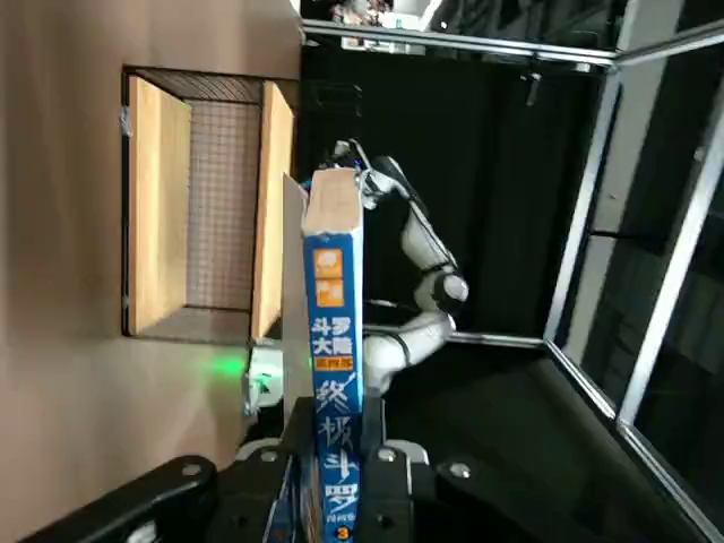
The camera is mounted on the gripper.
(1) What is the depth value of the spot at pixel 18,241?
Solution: From the lens, the spot at pixel 18,241 is about 13 inches away.
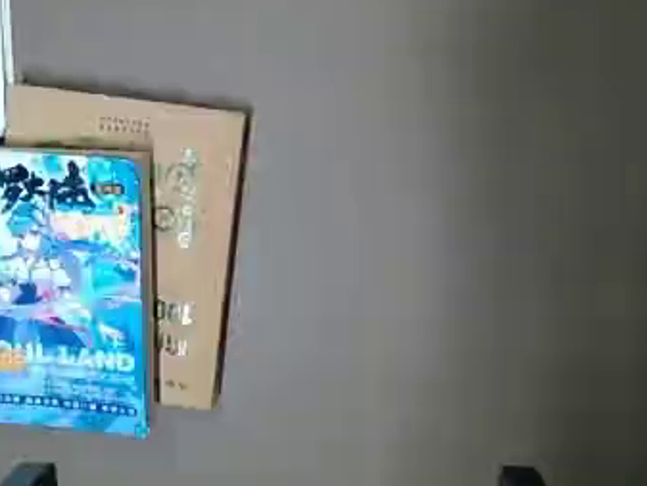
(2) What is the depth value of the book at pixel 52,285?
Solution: From the lens, the book at pixel 52,285 is about 21 inches away.
